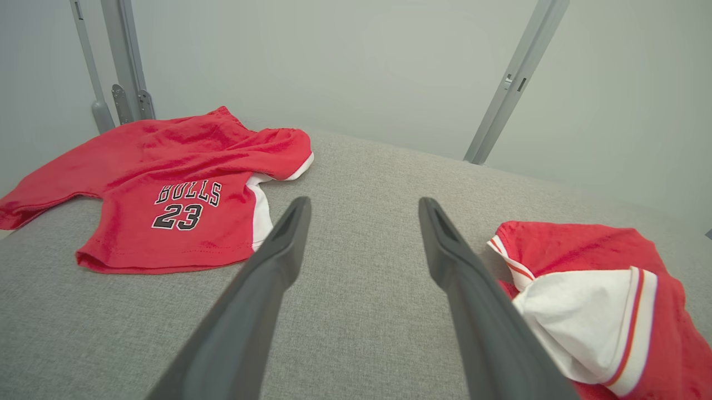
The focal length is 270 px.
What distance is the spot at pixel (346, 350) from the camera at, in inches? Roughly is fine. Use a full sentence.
From the lens, the spot at pixel (346, 350) is about 8 inches away.

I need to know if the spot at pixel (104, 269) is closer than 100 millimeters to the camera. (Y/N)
N

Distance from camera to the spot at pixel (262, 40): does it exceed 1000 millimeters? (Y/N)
N

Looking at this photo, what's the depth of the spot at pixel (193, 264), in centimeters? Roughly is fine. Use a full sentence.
From the viewpoint of this photo, the spot at pixel (193, 264) is 22 centimeters away.

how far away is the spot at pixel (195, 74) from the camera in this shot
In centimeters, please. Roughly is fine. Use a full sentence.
The spot at pixel (195, 74) sits 74 centimeters from the camera.

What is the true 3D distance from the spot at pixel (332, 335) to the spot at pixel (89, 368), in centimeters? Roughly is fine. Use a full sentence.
The distance separating the spot at pixel (332, 335) and the spot at pixel (89, 368) is roughly 16 centimeters.

